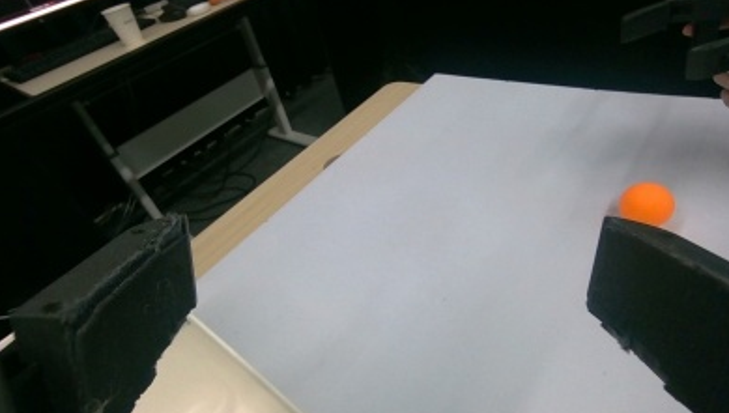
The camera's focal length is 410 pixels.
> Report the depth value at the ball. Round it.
About 14in.
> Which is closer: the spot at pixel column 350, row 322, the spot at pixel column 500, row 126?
The spot at pixel column 350, row 322.
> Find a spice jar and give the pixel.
No spice jar in this image.
